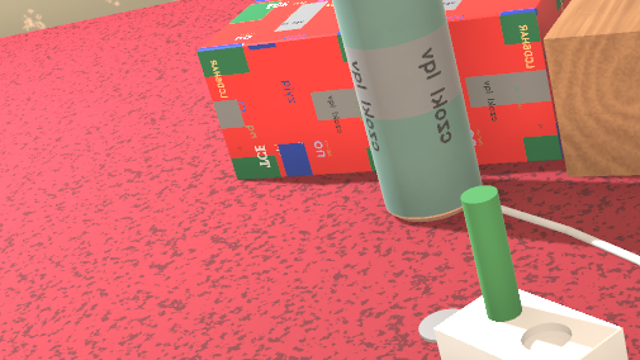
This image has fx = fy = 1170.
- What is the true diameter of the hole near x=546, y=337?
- 2.0 centimetres
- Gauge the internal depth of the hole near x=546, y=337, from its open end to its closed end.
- 0.4 centimetres
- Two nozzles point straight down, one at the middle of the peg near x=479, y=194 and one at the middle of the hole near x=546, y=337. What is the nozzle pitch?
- 2.8 centimetres
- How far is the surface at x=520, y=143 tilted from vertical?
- 0°
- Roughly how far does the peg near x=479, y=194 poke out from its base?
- 5.5 centimetres
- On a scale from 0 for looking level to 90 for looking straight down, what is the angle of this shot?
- 24°
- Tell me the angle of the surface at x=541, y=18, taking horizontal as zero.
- 89°
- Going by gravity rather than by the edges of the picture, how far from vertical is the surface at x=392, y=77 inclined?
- 0°
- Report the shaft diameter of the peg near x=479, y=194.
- 1.5 centimetres
